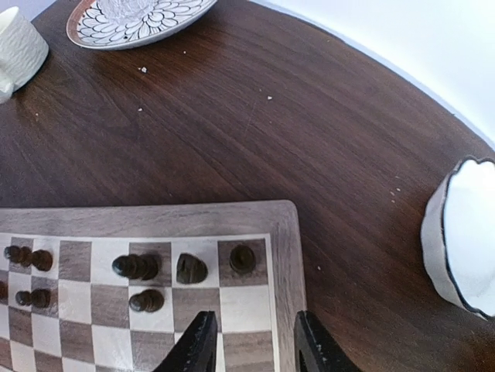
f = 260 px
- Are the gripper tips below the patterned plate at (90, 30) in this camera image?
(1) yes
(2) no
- (1)
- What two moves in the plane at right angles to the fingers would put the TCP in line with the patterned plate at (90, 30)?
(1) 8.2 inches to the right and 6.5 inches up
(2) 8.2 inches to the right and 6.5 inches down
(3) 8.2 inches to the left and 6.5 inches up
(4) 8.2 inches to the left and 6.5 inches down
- (3)
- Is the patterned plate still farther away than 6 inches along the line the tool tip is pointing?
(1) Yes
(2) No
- (1)
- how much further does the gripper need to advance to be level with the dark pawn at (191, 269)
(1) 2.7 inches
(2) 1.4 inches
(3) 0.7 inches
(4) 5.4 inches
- (2)
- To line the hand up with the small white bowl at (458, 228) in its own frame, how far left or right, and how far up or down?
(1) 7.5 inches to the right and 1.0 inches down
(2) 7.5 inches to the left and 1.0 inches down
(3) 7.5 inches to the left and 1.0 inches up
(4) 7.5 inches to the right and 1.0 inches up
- (1)
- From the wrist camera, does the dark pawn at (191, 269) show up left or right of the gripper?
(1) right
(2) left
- (2)
